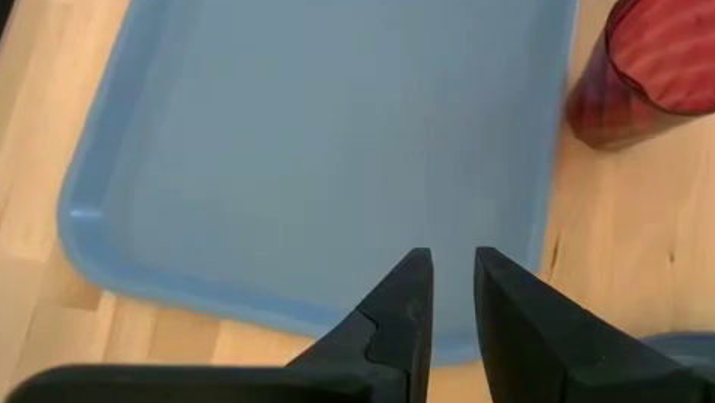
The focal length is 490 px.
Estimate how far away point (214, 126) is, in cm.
38.6
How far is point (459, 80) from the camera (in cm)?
39.2
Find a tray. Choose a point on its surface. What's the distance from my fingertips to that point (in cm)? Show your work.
Where the fingertips would meet: pixel (449, 273), depth ≈ 11.0 cm
Tray: pixel (320, 135), depth ≈ 38.3 cm
Ahead = object depth - fingertip depth = 38.3 - 11.0 = 27.3 cm
Right of the fingertips ≈ -7.6 cm
Down from the fingertips ≈ -6.0 cm
Total distance = sqrt(ahead^2 + right^2 + down^2) = sqrt(27.3^2 + (-7.6)^2 + (-6.0)^2) = 29.0 cm
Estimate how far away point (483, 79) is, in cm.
39.2
